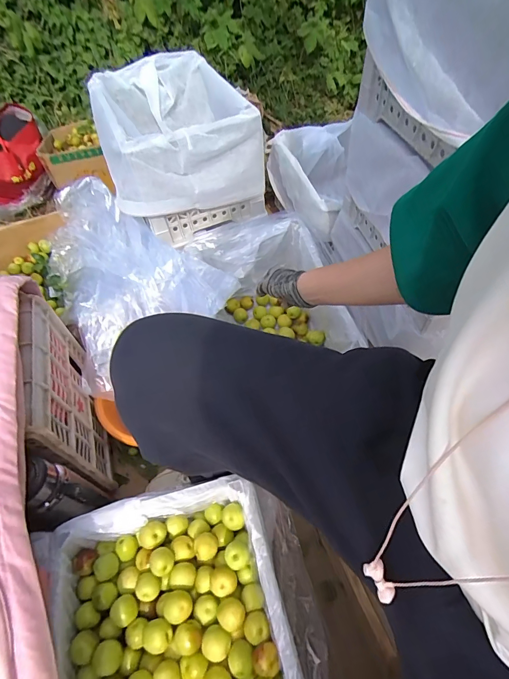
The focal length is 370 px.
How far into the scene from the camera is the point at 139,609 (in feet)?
1.617

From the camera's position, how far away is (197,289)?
2.480ft

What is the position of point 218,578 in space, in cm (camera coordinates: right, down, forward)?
(-4.8, 31.4, 48.3)

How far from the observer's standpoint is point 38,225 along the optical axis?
102.1 centimetres

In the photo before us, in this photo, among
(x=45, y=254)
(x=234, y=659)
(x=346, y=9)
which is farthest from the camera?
(x=346, y=9)

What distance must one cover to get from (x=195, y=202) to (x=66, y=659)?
0.798 metres

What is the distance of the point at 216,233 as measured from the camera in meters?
0.894

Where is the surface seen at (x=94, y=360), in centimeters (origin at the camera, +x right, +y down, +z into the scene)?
(-33.9, 4.4, 77.9)

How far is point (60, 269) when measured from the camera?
105.5cm

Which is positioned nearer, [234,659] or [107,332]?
[234,659]

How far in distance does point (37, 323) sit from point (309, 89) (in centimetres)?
179.6

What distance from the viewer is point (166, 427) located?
37.8cm

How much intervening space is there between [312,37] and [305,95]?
0.853 feet

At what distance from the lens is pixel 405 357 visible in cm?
42.1

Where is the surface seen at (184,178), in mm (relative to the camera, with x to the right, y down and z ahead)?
(-147, -335, 767)

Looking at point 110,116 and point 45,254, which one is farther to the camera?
point 45,254

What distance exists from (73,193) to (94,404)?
54.5cm

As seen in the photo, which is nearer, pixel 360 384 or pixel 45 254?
pixel 360 384

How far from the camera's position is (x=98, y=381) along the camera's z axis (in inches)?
30.62

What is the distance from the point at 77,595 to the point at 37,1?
195.2 centimetres

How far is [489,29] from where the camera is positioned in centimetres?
41.6

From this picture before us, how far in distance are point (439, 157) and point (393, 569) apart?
0.547 meters

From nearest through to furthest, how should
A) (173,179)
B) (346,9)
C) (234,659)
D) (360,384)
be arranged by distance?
1. (360,384)
2. (234,659)
3. (173,179)
4. (346,9)
